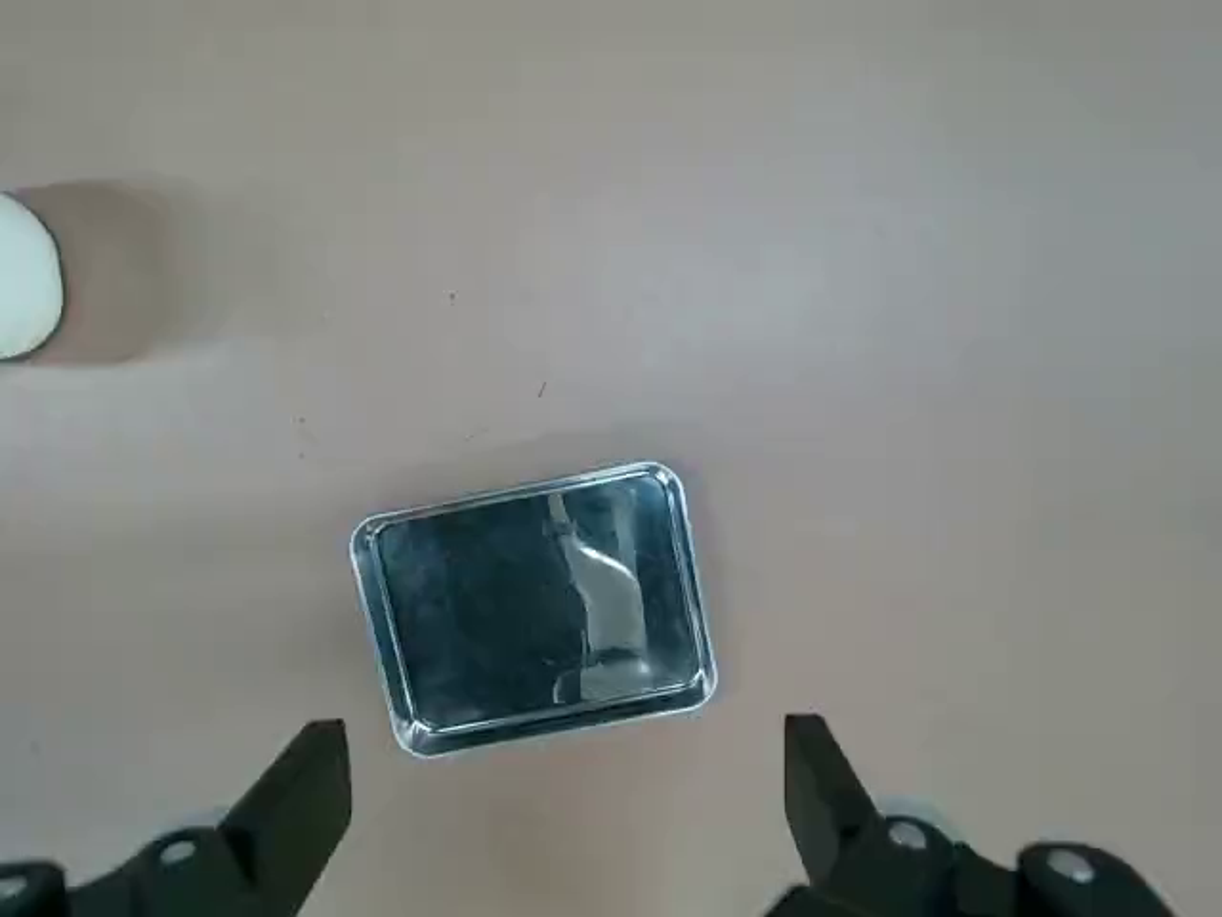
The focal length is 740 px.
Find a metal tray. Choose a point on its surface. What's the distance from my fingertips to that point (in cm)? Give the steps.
Where the fingertips would meet: pixel (573, 721), depth ≈ 15.6 cm
Metal tray: pixel (531, 610), depth ≈ 59.9 cm
Forward = object depth - fingertip depth = 59.9 - 15.6 = 44.3 cm
Right of the fingertips ≈ -5.8 cm
Down from the fingertips ≈ 6.6 cm
Distance = sqrt(forward^2 + right^2 + down^2) = sqrt(44.3^2 + (-5.8)^2 + 6.6^2) = 45.2 cm
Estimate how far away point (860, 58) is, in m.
0.553
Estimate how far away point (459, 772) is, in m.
0.619
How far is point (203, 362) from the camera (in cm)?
58.1
